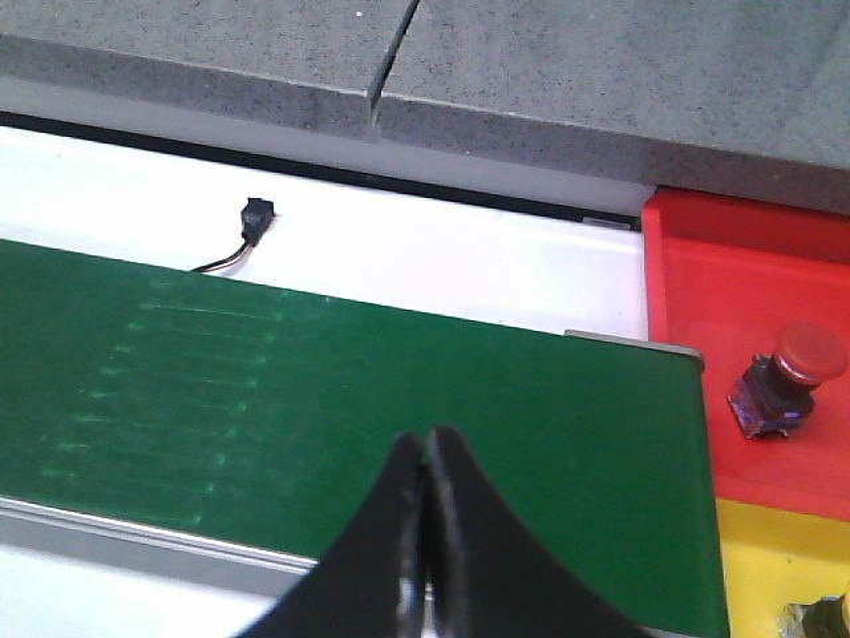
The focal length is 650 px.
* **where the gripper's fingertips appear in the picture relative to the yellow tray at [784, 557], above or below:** Above
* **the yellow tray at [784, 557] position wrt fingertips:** Right: 19.7 centimeters; down: 19.0 centimeters; forward: 19.7 centimeters
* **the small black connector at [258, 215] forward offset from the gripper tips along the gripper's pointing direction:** 39.7 centimeters
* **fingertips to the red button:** 32.6 centimeters
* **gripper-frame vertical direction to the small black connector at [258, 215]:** Down
